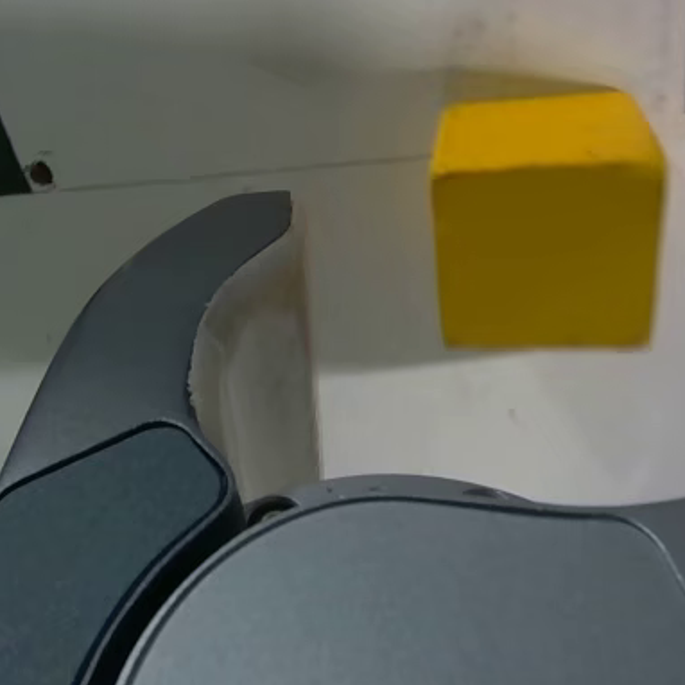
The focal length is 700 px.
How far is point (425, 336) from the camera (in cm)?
19.2
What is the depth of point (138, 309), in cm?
9.0
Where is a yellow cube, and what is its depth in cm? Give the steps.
Position in the image: (546, 183)
Opposite edges: (435, 221), (661, 218)
Size in pixels = √((661 - 435)² + (221 - 218)²) = 226 px
Real size ≈ 3.6 cm
Depth = focal length · real size / size in pixels = 700 · 3.6 / 226 = 11.2 cm
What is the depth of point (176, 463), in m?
0.070
